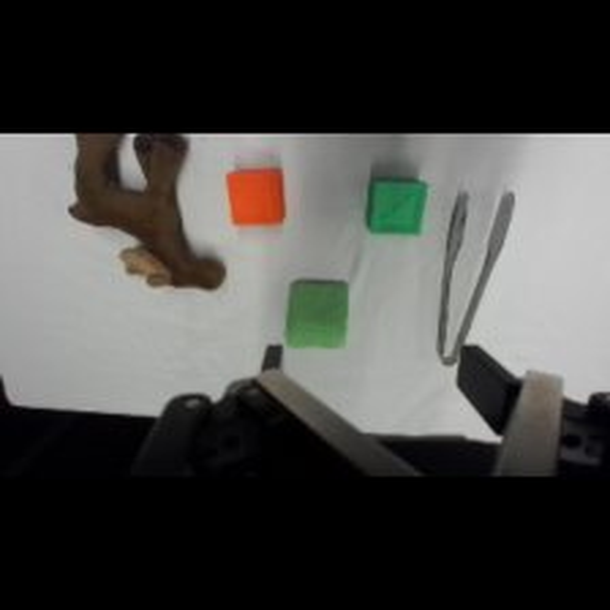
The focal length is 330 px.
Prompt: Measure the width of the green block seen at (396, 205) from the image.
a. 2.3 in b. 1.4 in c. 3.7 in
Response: a

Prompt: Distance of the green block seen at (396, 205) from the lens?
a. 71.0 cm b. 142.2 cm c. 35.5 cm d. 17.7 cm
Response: c

